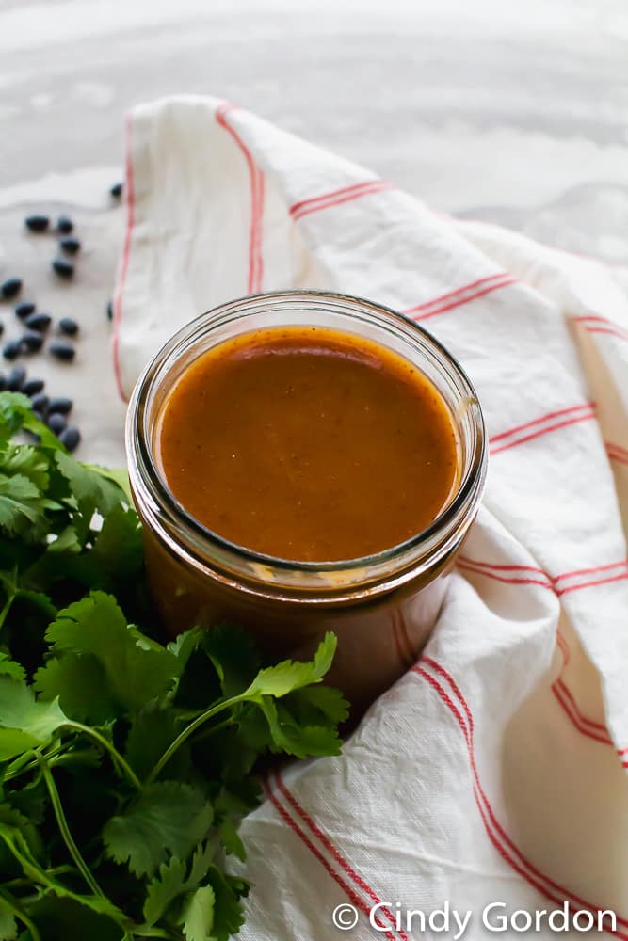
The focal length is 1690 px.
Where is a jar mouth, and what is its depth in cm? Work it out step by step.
Pixel: (205, 535)
Opposite edges: (126, 431), (485, 445)
Apparent size = sqrt((485 - 126)**2 + (445 - 431)**2) = 359 px
Physical size ~ 9.9 cm
Distance from the camera = focal length * physical size / apparent size = 1690 * 9.9 / 359 = 46.6 cm
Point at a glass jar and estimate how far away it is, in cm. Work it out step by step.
Pixel: (288, 588)
Opposite edges: (254, 298), (356, 712)
Apparent size = sqrt((356 - 254)**2 + (712 - 298)**2) = 426 px
Physical size ~ 12.0 cm
Distance from the camera = focal length * physical size / apparent size = 1690 * 12.0 / 426 = 47.6 cm
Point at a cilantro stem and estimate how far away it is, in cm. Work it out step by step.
Pixel: (66, 828)
Opposite edges: (38, 755), (102, 898)
Apparent size = sqrt((102 - 38)**2 + (898 - 755)**2) = 157 px
Physical size ~ 4.0 cm
Distance from the camera = focal length * physical size / apparent size = 1690 * 4.0 / 157 = 43.1 cm
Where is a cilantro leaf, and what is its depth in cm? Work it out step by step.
Pixel: (105, 658)
Opposite edges: (47, 629), (166, 690)
Apparent size = sqrt((166 - 47)**2 + (690 - 629)**2) = 134 px
Physical size ~ 3.5 cm
Distance from the camera = focal length * physical size / apparent size = 1690 * 3.5 / 134 = 44.1 cm
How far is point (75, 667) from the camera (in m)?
0.45
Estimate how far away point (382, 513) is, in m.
0.47
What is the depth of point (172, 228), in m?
0.64
